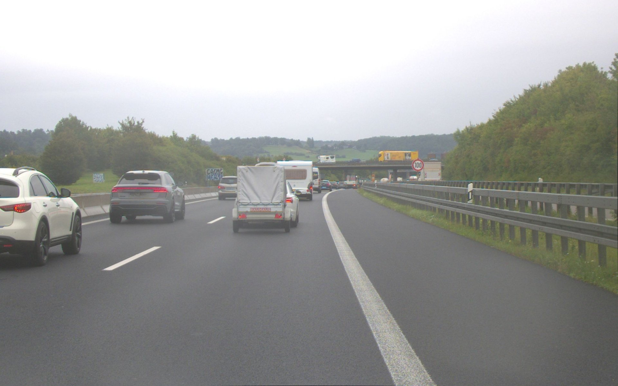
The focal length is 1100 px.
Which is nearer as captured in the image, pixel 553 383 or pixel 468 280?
pixel 553 383

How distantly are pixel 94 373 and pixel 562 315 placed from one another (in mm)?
5669

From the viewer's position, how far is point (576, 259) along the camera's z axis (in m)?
18.6

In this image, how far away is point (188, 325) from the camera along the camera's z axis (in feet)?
37.3

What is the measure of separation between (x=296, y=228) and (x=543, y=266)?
38.9ft

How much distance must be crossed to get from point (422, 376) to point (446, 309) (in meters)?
4.25

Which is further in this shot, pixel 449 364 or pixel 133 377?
pixel 449 364

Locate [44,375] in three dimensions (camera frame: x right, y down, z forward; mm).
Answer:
(-2001, 1410, 8411)

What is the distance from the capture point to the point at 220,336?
10411 mm

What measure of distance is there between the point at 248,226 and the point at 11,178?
12.4 m

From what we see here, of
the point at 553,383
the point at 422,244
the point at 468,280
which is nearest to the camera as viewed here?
the point at 553,383

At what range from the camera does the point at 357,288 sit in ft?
48.7

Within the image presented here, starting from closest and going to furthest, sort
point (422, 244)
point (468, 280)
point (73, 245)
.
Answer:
point (468, 280) < point (73, 245) < point (422, 244)

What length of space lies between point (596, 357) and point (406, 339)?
182 centimetres

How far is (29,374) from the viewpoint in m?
8.40

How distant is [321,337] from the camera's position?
10435 millimetres

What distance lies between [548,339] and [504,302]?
3169 millimetres

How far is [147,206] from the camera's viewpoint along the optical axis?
113ft

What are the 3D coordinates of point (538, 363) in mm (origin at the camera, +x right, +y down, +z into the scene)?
(1891, 1418, 9005)

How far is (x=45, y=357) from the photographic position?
916cm

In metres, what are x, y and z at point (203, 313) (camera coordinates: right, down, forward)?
(-1.15, 1.38, 12.27)

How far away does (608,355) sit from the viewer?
943 cm

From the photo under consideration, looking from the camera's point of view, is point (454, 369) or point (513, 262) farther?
point (513, 262)
